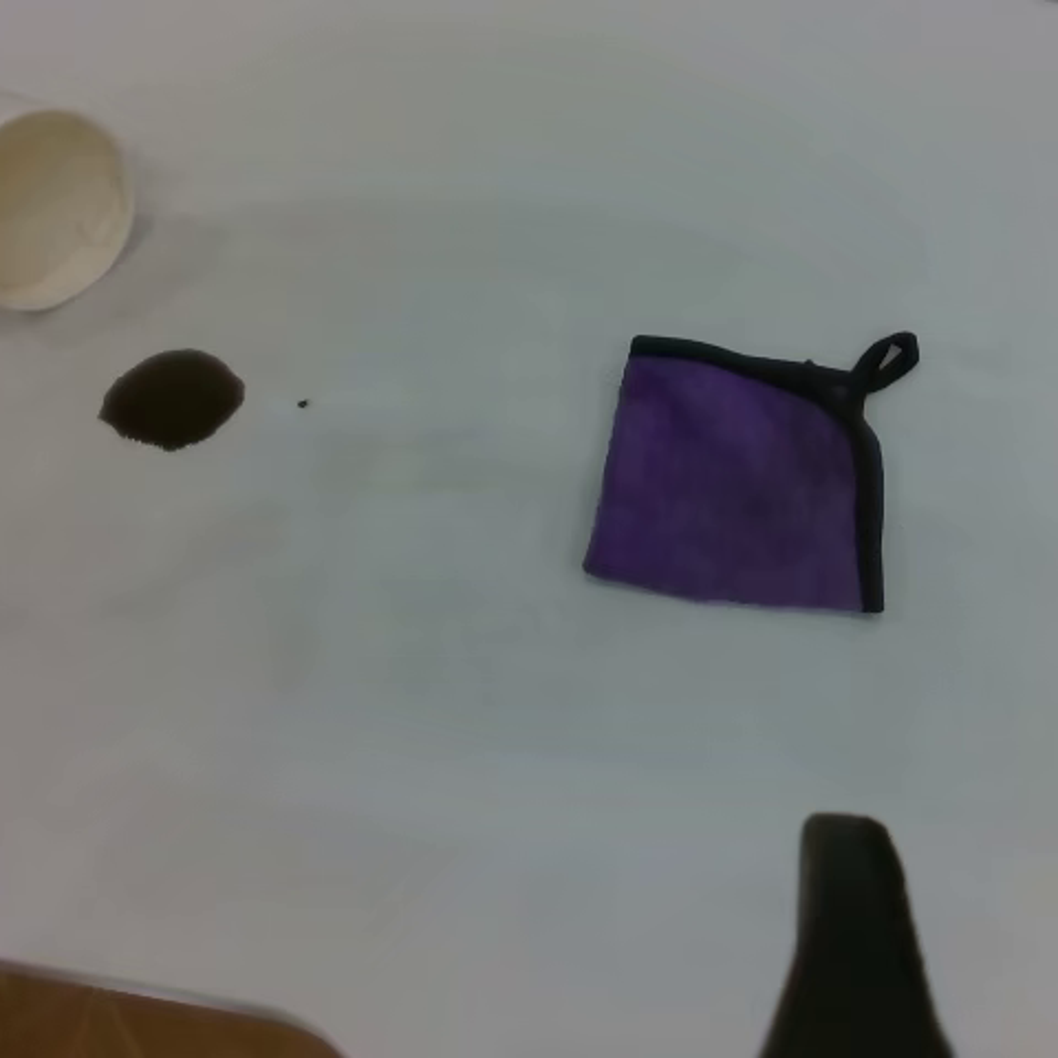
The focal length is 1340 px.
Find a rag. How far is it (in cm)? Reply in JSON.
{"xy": [737, 472], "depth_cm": 55.0}
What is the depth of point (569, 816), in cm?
48.4
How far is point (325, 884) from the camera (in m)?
0.471
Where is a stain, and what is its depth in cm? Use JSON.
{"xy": [168, 397], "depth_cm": 57.3}
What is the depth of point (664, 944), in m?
0.462
